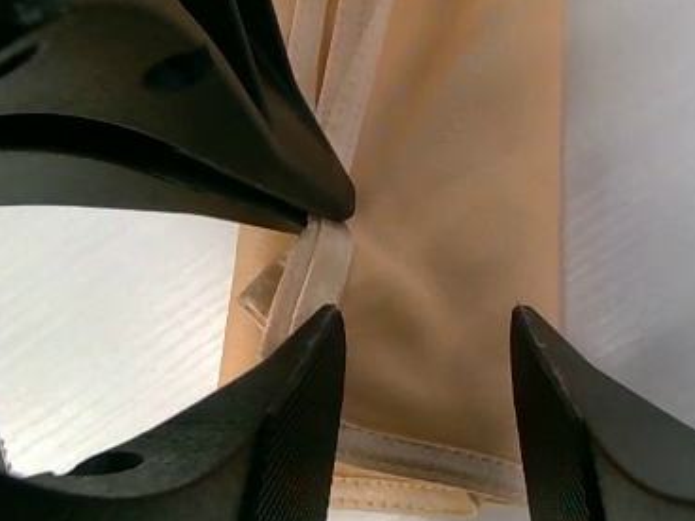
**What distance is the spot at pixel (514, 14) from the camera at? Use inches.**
Depth: 7.5 in.

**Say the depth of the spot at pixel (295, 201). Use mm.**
Approximately 147 mm.

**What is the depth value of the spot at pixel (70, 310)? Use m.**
About 0.233 m.

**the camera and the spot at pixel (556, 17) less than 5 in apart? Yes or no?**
No.

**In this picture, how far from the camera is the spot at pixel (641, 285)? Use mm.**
Close to 168 mm.

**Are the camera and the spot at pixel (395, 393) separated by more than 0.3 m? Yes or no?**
No.

